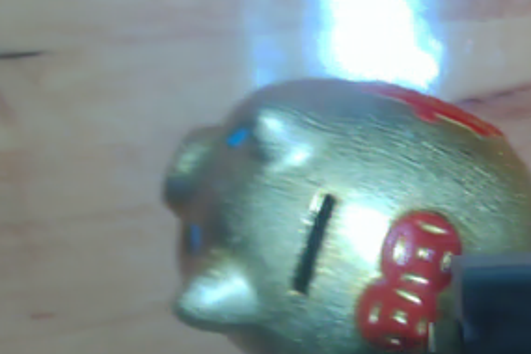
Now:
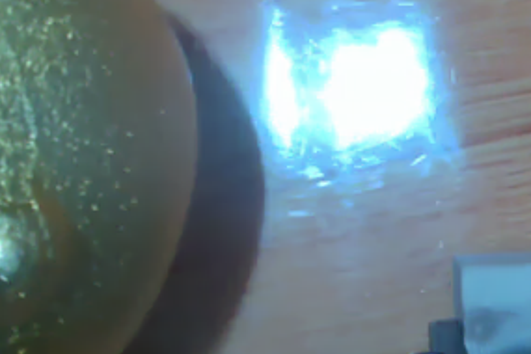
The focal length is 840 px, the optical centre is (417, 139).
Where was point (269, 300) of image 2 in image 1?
out of view
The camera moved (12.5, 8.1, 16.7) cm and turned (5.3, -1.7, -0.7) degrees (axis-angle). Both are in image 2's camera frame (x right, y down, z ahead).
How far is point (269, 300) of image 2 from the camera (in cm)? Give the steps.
Match in image 1: out of view, so can't triangulate
Depth ≈ 26.8 cm
